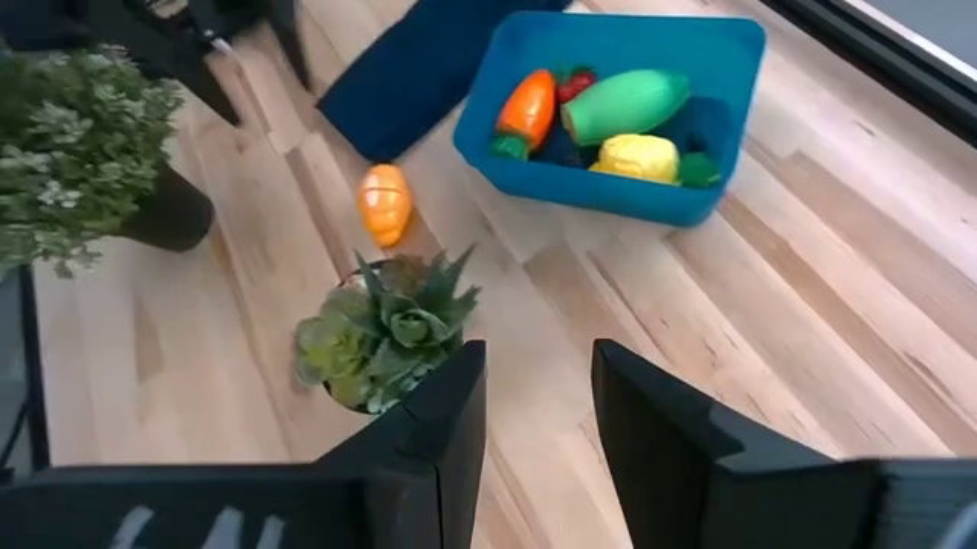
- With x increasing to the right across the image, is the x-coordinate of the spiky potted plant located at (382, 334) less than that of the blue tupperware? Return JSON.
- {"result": "yes"}
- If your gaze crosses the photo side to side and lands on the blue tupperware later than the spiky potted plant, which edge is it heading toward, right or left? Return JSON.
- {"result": "right"}
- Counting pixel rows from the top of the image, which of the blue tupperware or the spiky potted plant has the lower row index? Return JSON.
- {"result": "the blue tupperware"}
